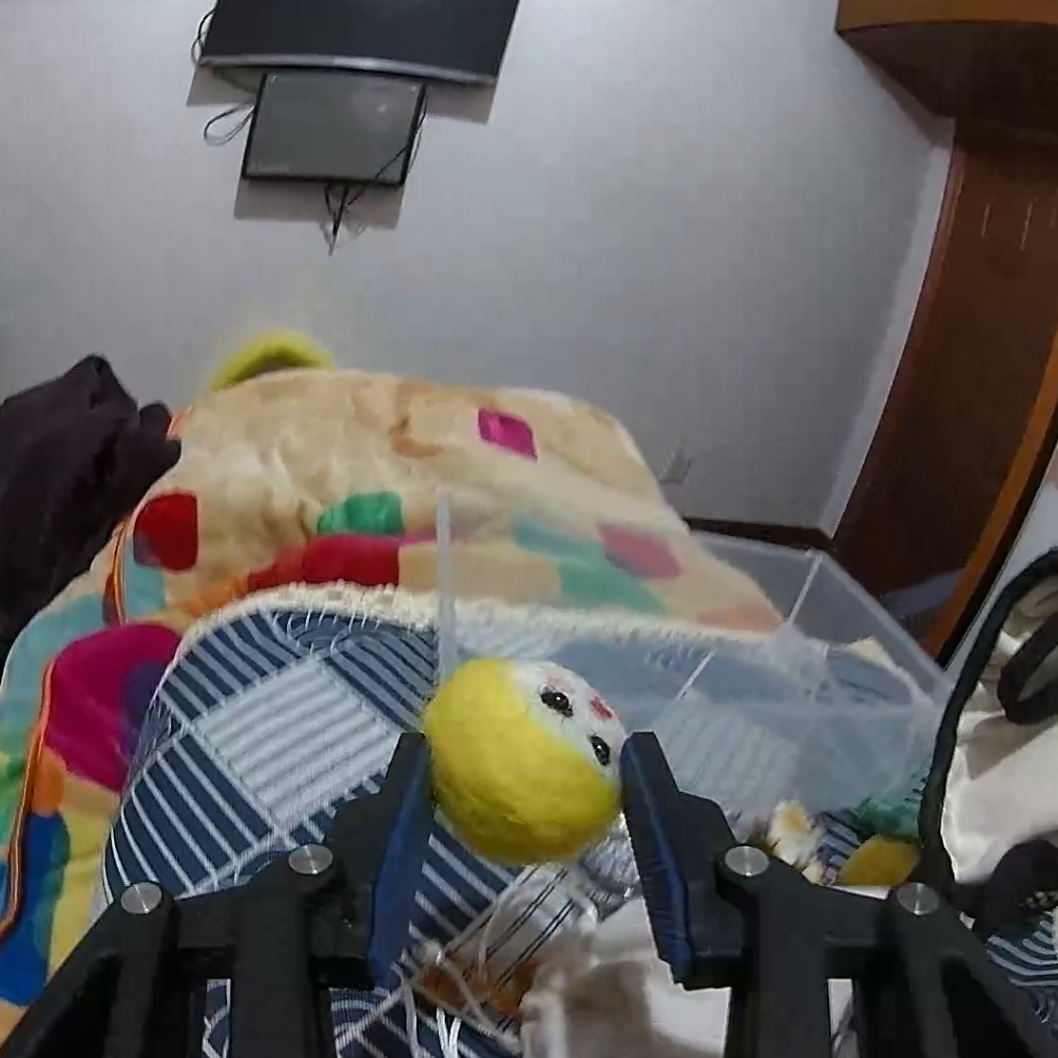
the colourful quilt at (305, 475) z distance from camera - 62 cm
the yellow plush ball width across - 4 cm
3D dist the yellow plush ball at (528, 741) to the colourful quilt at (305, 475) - 59 cm
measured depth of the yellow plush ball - 11 cm
